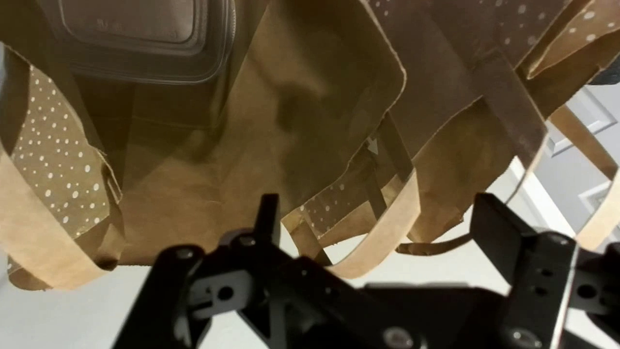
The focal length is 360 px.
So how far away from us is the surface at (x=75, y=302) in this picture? 22.4 inches.
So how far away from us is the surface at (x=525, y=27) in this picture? 7.9 inches.
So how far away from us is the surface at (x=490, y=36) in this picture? 8.6 inches.
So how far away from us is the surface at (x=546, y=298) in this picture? 3.3 inches.
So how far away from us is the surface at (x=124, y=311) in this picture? 22.6 inches.
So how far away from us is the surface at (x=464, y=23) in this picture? 8.9 inches.
